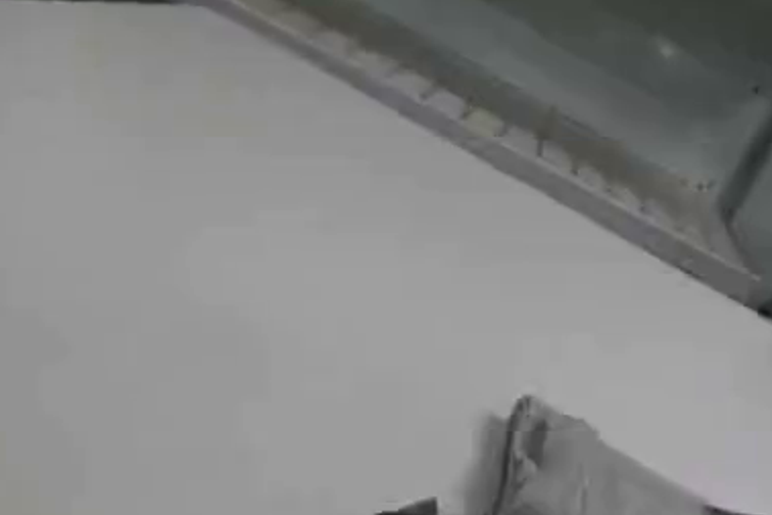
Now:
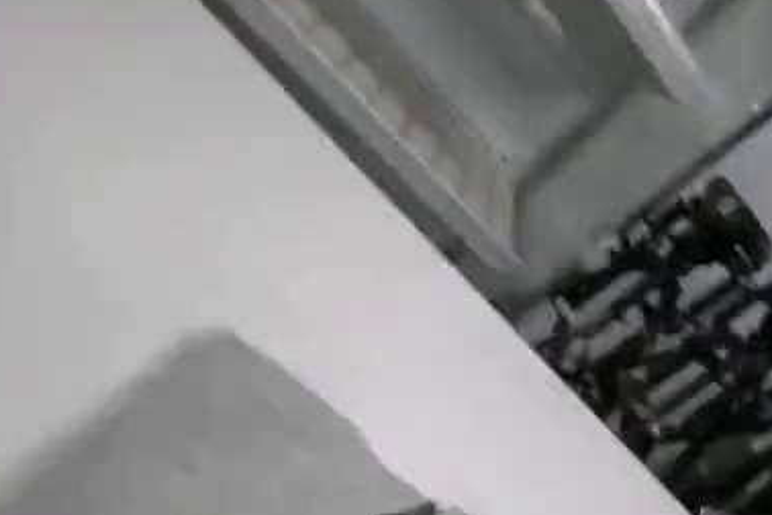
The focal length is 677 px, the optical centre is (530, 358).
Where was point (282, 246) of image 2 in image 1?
[599, 322]
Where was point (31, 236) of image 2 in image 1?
[437, 373]
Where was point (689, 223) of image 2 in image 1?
out of view
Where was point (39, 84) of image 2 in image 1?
[382, 244]
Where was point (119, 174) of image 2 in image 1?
[464, 299]
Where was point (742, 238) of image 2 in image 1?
out of view
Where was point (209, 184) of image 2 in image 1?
[523, 286]
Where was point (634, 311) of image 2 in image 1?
out of view
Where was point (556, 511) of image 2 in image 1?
out of view
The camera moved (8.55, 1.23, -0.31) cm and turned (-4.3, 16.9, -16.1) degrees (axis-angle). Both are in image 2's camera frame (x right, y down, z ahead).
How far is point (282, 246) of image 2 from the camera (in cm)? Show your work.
Match in image 1: (599, 322)
Lens distortion: small
Corrected for the turn = (599, 322) rotated by (4.3, -16.9, 16.1) degrees = (415, 263)
Parallax in x = 415 - 282 = 133 px
Pixels from centre = 415 - 530 = -115 px
Depth = (focal length × move right - pixels from centre × move ahead) / parallax = (677 × 8.55 - (-115) × (-0.31)) / 133 = (5788.35 - 35.65) / 133 = 5752.7 / 133 = 43.3 cm
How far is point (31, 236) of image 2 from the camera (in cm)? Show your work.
Match in image 1: (437, 373)
Lens distortion: small
Corrected for the turn = (437, 373) rotated by (4.3, -16.9, 16.1) degrees = (227, 263)
Parallax in x = 227 - 31 = 196 px
Pixels from centre = 227 - 530 = -303 px
Depth = (focal length × move right - pixels from centre × move ahead) / parallax = (677 × 8.55 - (-303) × (-0.31)) / 196 = (5788.35 - 93.93) / 196 = 5694.42 / 196 = 29.1 cm
